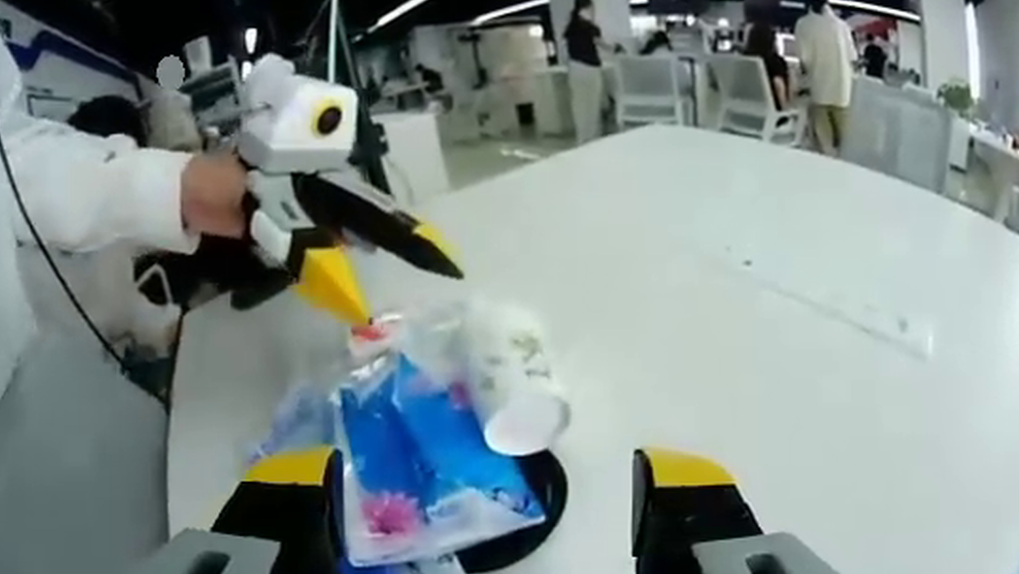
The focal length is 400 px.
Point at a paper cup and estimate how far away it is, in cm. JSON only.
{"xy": [517, 397], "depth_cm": 20.5}
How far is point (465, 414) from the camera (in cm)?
24.3
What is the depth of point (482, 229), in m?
0.556
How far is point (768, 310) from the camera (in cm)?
29.2
